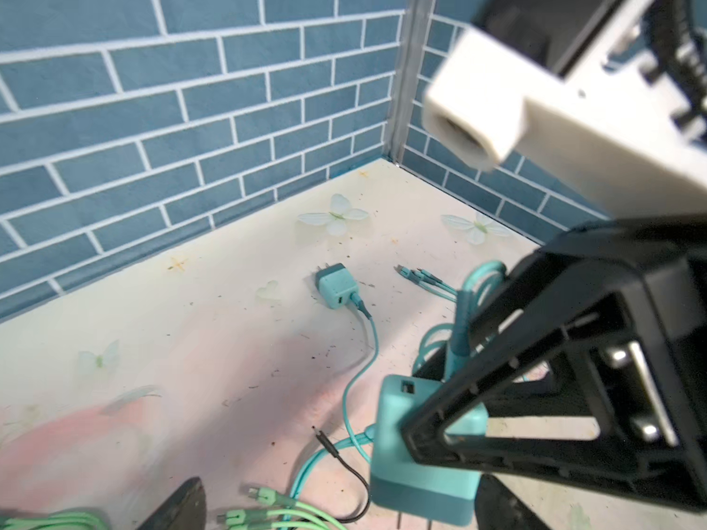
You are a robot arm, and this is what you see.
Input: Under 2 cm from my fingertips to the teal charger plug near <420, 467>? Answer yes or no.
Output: no
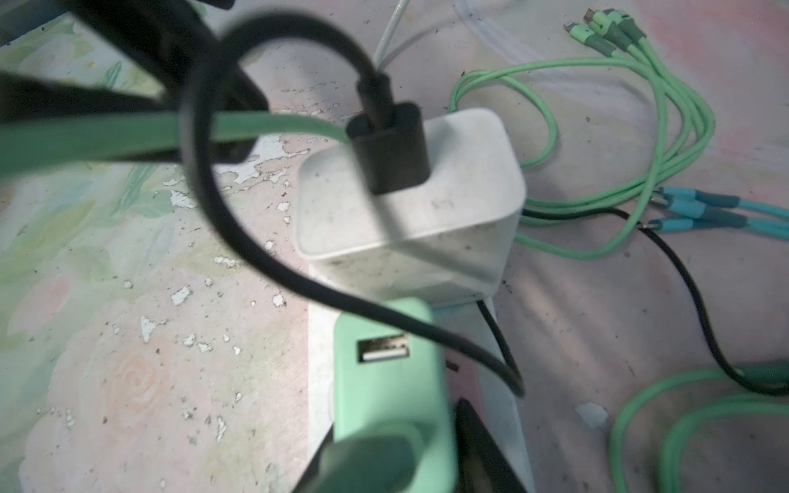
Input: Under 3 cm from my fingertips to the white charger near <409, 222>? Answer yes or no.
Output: no
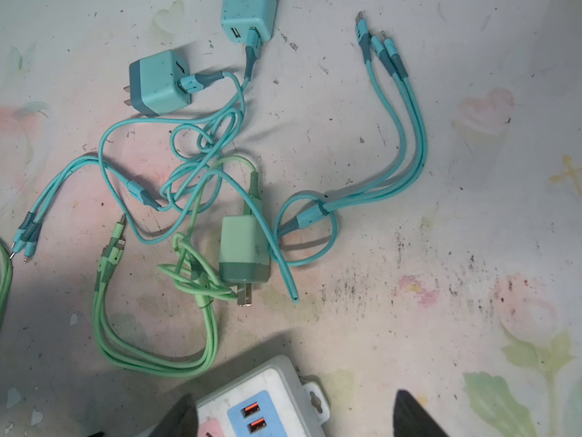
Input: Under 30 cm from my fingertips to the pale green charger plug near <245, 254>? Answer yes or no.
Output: yes
